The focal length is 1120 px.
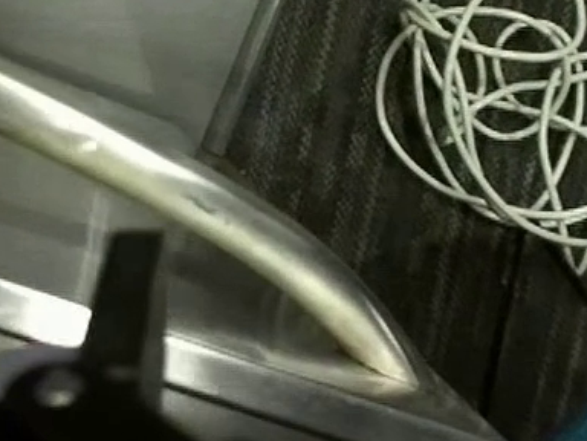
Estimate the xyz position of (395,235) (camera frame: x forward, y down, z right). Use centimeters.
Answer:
(123.5, 1.5, 11.1)

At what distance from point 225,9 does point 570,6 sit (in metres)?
0.382

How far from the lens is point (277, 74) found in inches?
45.68

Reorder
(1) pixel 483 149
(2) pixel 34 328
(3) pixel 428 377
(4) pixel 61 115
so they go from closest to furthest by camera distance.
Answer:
(2) pixel 34 328, (4) pixel 61 115, (3) pixel 428 377, (1) pixel 483 149

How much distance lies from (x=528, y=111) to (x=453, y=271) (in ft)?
0.645

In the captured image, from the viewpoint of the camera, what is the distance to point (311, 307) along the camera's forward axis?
0.404 metres

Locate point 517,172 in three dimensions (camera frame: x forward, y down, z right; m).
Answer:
(1.241, -0.054, 0.246)

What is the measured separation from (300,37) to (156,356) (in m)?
1.040

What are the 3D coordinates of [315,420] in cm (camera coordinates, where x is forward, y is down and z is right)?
(37.3, 6.5, 0.7)

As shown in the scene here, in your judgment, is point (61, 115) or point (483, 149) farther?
point (483, 149)

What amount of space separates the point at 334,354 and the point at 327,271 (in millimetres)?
32

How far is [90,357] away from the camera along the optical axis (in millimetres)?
125

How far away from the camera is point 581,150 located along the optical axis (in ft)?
4.122

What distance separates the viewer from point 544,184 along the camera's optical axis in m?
1.248

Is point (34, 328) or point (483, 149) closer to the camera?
point (34, 328)

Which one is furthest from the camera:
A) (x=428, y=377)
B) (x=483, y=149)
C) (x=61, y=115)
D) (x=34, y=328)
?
(x=483, y=149)

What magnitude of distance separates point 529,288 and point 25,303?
101.5cm

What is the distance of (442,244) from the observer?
125.2cm

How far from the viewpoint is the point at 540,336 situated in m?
1.308

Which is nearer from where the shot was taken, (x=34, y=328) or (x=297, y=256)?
(x=34, y=328)

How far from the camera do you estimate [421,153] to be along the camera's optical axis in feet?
3.988

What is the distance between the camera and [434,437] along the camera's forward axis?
0.385 meters

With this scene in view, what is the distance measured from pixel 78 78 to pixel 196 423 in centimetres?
81.9
